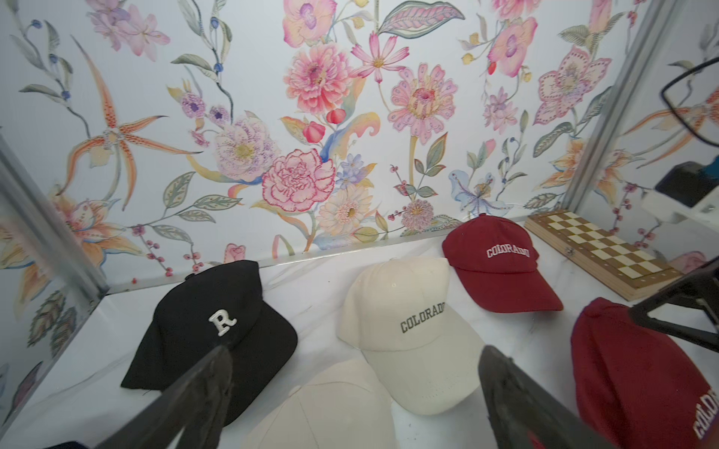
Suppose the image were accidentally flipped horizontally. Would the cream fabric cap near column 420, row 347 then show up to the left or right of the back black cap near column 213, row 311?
Left.
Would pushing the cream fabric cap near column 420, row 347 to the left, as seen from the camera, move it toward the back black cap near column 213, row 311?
Yes.
